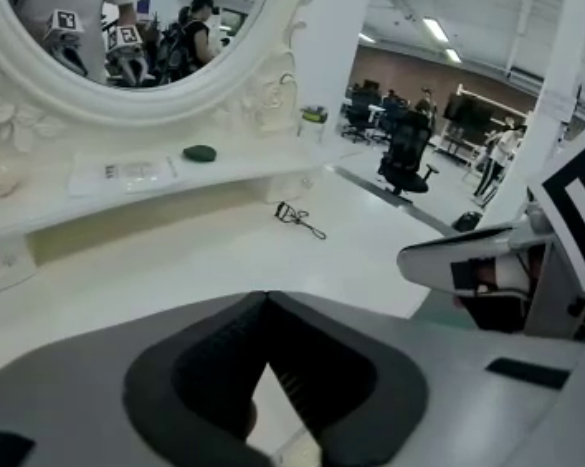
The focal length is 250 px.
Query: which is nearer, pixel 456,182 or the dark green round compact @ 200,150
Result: the dark green round compact @ 200,150
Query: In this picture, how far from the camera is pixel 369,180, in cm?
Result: about 302.9cm
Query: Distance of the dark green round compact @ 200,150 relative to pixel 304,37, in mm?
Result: about 340mm
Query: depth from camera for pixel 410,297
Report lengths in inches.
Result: about 15.1in
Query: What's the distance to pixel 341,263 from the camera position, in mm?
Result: about 409mm
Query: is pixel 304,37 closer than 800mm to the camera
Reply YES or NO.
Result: YES
